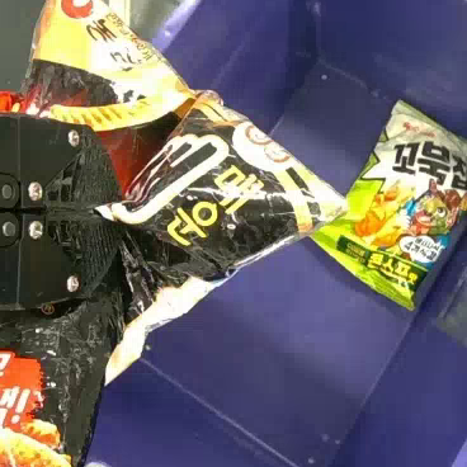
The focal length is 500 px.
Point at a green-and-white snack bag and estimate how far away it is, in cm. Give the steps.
Position in the image: (418, 202)
Endpoints: (356, 277), (453, 134)
Span in the image = sqrt((453 - 356)**2 + (277 - 134)**2) = 173 px
Actual span ~ 12.6 cm
Depth = focal length * actual span / span in the image = 500 * 12.6 / 173 = 36.4 cm
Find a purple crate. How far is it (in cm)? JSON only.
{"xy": [380, 13], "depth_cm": 31.5}
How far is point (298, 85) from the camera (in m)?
0.39
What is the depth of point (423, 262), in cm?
34.8
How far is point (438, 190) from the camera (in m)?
0.35
